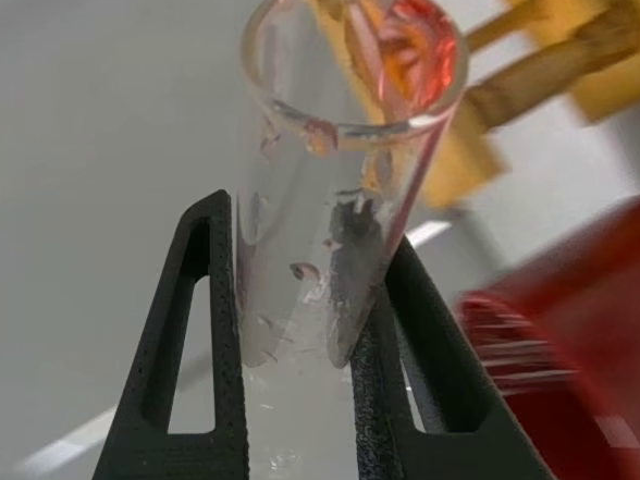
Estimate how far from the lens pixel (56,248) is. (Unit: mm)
381
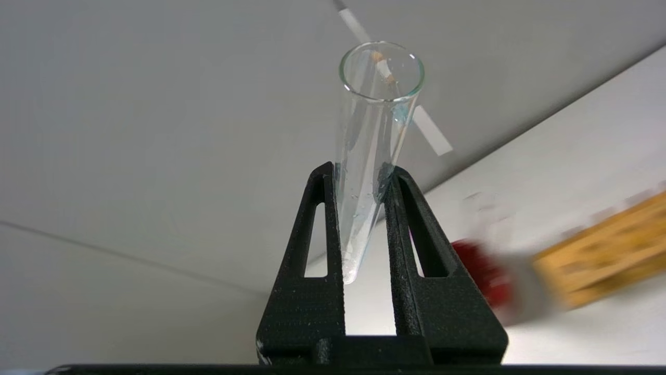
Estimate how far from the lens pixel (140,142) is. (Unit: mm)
347
